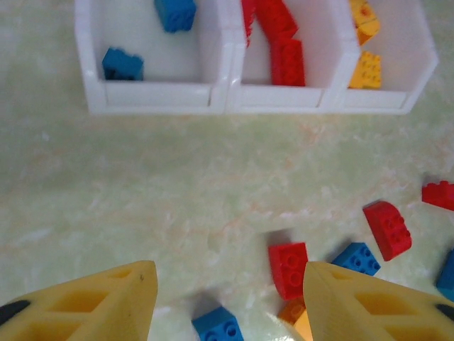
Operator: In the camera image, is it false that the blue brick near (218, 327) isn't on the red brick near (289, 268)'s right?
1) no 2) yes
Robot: 1) no
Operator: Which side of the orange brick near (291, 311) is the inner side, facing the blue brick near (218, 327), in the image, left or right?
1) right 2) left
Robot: 2) left
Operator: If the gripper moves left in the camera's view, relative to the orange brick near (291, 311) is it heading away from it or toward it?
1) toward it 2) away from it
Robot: 2) away from it
